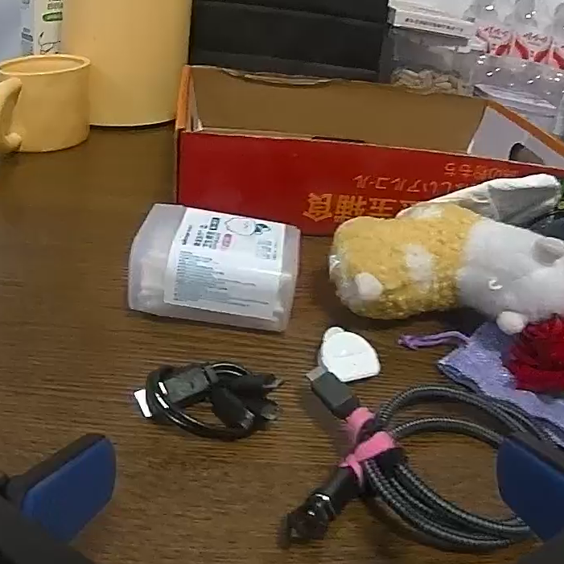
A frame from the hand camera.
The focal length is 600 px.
> After mirroring the image left-to-right, would the white tag at x=224, y=259 sit to the left or right of the plush toy?
Right
> With x set to the plush toy's center column, would img[:, x:] contain the white tag at x=224, y=259's center?
No
